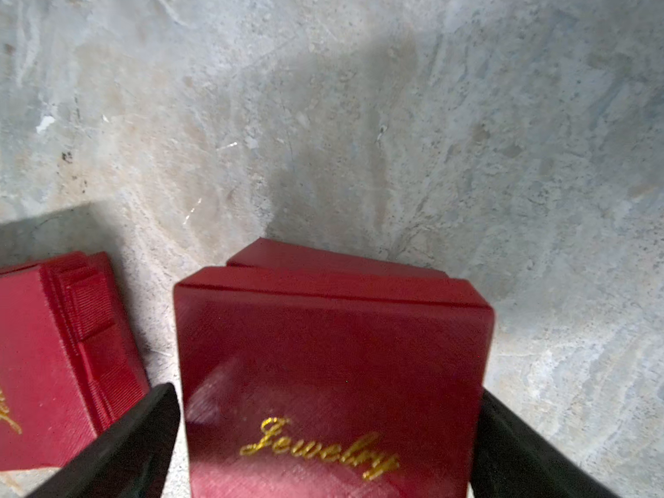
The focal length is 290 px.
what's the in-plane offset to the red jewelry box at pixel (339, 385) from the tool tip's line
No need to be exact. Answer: Move 7mm to the right and 23mm up to align with the red jewelry box at pixel (339, 385).
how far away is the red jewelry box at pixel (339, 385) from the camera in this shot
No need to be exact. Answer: About 74mm from the camera.
